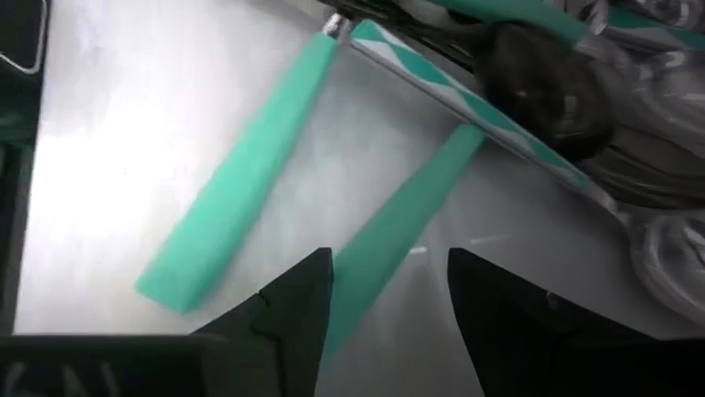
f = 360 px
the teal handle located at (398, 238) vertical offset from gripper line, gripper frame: up by 0.3 cm
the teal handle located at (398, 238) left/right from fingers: right by 0.4 cm
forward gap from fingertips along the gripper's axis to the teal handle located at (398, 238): 0.9 cm
